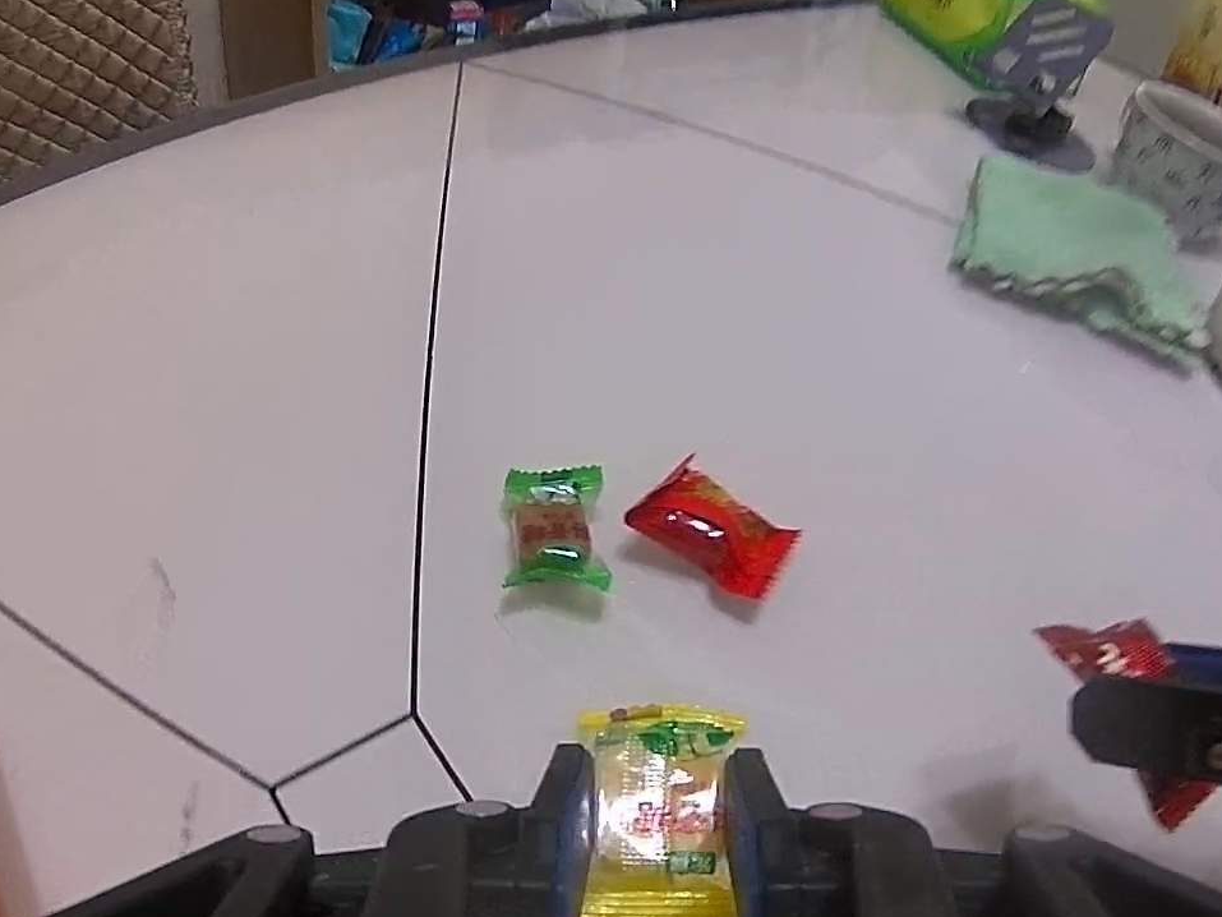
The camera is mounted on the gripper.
Query: A caption banner slides in from one edge of the photo. From which edge, top or bottom, must it come to cover the green candy at (x=556, y=526) before the yellow candy at (x=658, y=815)?
Result: top
Query: With only the camera's flash lighting them and equally reflective surfaces, which should I tell someone will look brighter, the green candy at (x=556, y=526) or the yellow candy at (x=658, y=815)?
Result: the yellow candy
Query: Imagine wiping the image blank with a sideways stroke beginning at the left border. Does the green cloth at (x=1073, y=258) vanish ahead of the centre point?
Result: no
Query: When a scanner sweeps this picture from top to bottom, does it reach the yellow candy at (x=658, y=815) earlier than the green candy at (x=556, y=526)?
Result: no
